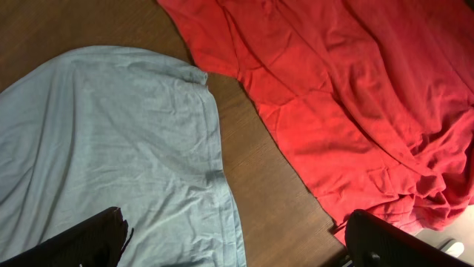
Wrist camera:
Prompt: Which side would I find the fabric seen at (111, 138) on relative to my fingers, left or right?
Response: left

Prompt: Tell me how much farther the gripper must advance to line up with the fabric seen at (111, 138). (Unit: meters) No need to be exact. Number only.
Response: 0.26

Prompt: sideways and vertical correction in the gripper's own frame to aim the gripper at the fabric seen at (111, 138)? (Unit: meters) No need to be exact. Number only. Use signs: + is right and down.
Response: [-0.19, 0.09]

